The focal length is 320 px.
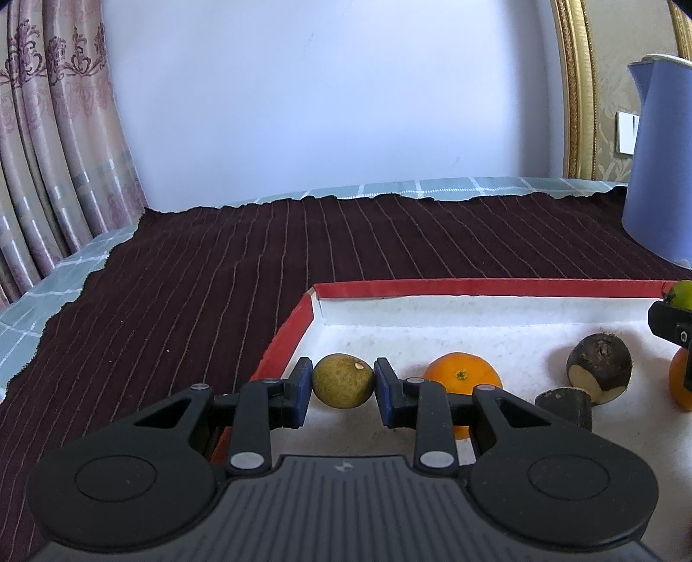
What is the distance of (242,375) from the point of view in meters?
0.20

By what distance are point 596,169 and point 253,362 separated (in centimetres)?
72.4

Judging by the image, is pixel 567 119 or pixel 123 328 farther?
pixel 567 119

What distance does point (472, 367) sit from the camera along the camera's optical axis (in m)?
0.14

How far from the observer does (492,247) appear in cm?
29.1

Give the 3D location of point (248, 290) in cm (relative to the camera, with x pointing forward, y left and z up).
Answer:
(29.0, 8.7, -0.2)

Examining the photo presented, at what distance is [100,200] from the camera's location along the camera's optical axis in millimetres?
811

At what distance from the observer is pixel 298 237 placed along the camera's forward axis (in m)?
0.37

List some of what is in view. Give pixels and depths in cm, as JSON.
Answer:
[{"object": "small olive-yellow fruit", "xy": [343, 380], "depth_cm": 13.6}, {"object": "orange", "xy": [462, 375], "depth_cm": 13.6}, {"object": "shallow tray", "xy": [476, 287], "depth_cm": 19.0}, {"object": "dark brown root-like fruit", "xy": [599, 367], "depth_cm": 12.6}, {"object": "dark stub", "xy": [562, 402], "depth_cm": 11.1}]

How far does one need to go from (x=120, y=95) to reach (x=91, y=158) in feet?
0.75

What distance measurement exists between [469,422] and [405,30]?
29.52 inches

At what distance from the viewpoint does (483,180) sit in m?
0.47

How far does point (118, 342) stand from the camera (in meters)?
0.25

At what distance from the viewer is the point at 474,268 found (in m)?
0.27

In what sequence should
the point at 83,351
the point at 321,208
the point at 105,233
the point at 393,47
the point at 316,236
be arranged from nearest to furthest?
the point at 83,351, the point at 316,236, the point at 321,208, the point at 393,47, the point at 105,233

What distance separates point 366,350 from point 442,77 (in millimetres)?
655

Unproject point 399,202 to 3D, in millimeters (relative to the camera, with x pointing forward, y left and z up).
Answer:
(405, -73, 110)

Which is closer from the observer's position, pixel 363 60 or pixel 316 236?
pixel 316 236
